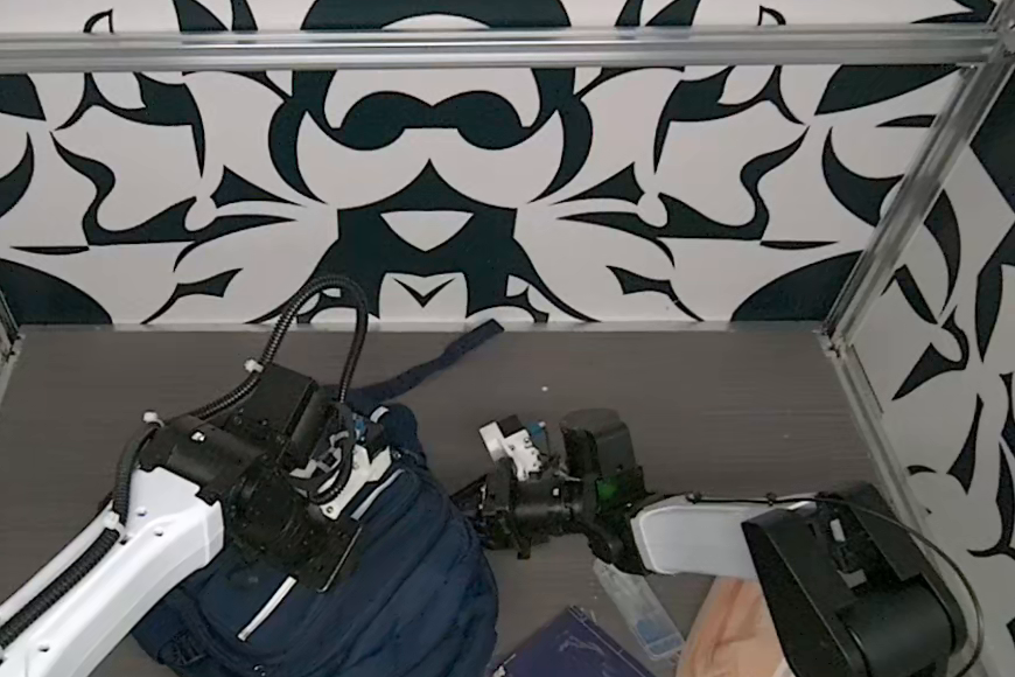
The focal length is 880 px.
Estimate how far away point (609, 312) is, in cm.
127.9
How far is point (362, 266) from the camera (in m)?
1.201
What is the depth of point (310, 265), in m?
1.213
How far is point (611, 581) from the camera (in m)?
0.983
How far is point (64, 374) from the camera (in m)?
1.225
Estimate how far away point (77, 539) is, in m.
0.516
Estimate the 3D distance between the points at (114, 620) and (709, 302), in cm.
101.7
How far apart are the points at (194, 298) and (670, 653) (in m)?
0.777
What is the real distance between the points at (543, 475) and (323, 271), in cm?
44.6
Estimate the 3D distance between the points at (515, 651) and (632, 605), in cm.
14.6
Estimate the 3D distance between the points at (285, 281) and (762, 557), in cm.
81.2
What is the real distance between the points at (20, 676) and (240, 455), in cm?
18.9
